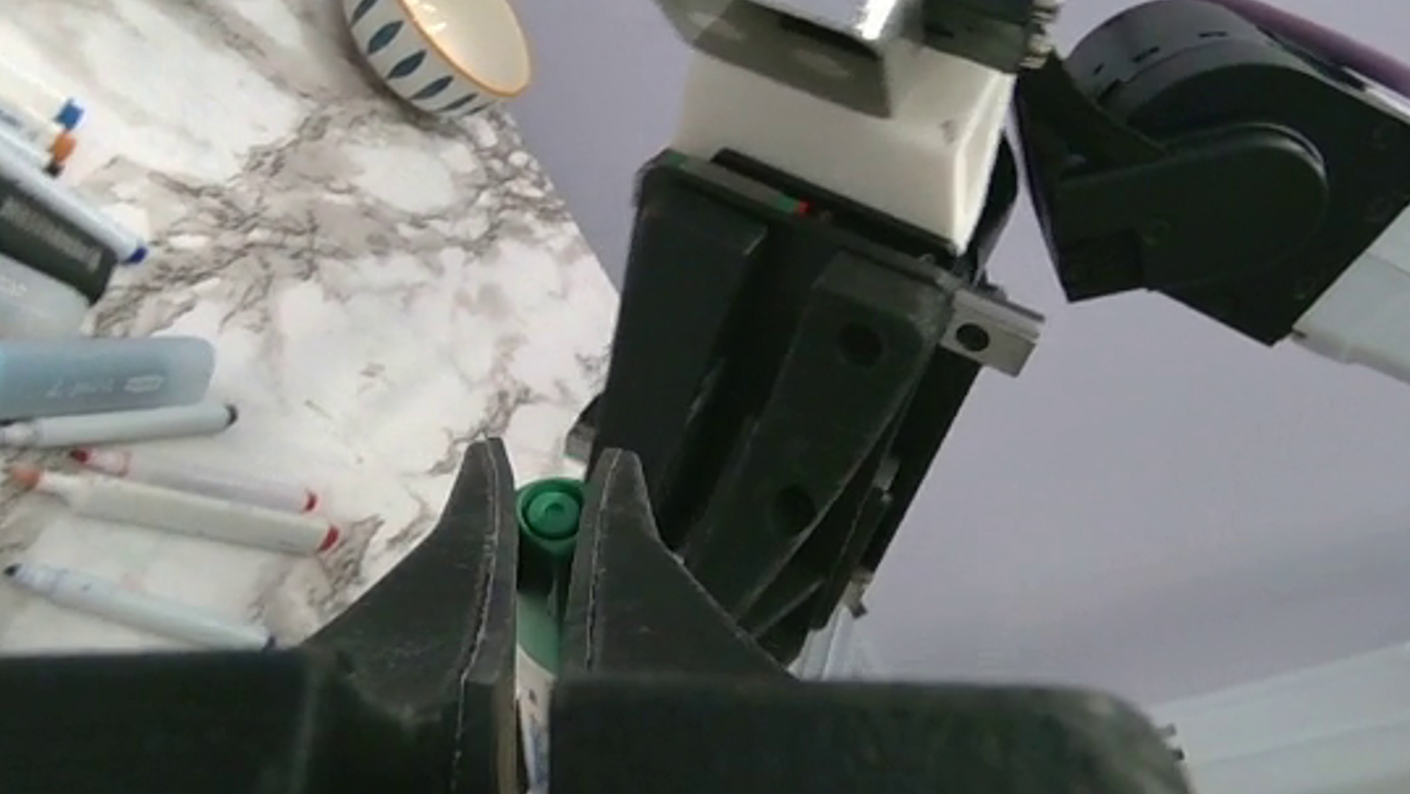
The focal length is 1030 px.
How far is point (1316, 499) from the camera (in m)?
0.61
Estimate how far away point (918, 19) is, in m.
0.15
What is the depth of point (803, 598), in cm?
21.3
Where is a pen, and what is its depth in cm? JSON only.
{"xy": [95, 496], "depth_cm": 29.9}
